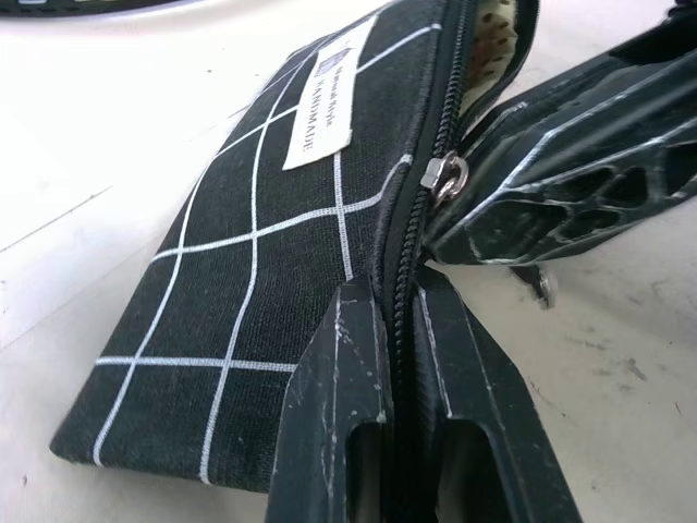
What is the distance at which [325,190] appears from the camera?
0.384ft

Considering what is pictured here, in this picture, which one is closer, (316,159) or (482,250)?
(482,250)

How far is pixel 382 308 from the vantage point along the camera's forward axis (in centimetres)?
7.7

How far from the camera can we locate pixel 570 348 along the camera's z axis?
156 millimetres

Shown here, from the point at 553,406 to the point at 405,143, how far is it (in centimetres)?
10.4

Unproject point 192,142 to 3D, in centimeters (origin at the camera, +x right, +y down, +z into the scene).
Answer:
(-8.0, -6.2, 22.0)

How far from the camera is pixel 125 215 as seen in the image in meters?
0.189

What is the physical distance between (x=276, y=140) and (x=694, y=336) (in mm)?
172

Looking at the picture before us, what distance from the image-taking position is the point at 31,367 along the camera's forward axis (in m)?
0.143

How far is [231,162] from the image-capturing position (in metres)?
0.169

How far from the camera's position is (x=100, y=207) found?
0.192 m

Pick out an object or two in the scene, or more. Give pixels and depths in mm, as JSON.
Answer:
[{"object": "grid pouch", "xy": [263, 274], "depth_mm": 120}]

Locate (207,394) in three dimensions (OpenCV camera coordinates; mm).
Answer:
(-35, 33, 108)

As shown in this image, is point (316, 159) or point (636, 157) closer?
point (636, 157)

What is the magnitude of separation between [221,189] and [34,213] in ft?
0.322

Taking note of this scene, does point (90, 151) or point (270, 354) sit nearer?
point (270, 354)

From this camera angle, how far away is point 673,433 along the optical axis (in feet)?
0.451
